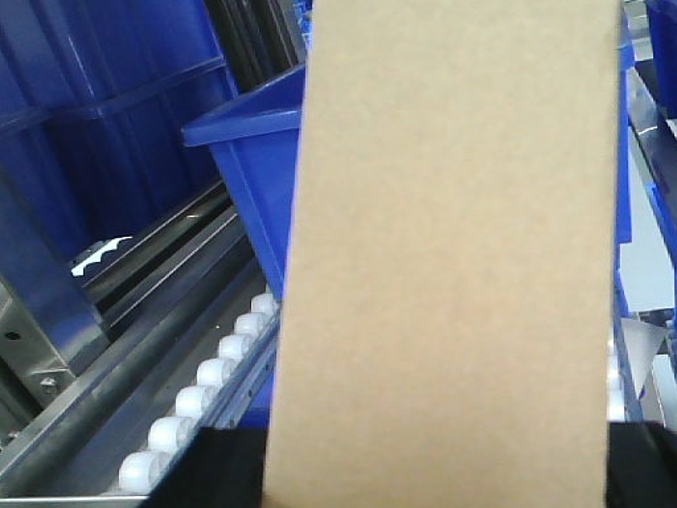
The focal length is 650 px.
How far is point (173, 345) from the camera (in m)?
0.60
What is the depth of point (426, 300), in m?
0.09
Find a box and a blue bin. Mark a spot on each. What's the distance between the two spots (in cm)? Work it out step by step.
Box: at (447, 286), depth ≈ 8.8 cm
Blue bin: at (250, 152), depth ≈ 55.3 cm
Difference across the image ≈ 18.6 cm
Depth difference = 55.3 - 8.8 = 46.5 cm
Straight-line distance = sqrt(difference across the image^2 + depth difference^2) = sqrt(18.6^2 + 46.5^2) = 50.1 cm
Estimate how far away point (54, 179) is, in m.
0.76
